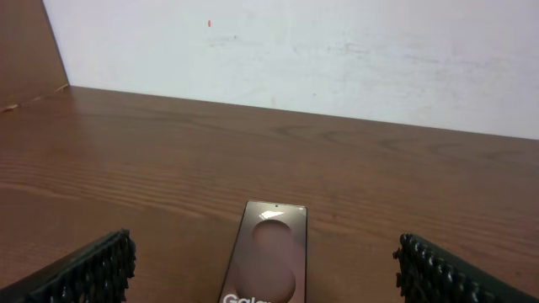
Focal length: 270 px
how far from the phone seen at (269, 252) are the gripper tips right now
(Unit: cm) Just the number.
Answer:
20.3
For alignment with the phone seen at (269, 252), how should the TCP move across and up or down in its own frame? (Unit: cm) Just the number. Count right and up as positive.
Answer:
-0.2, -14.7
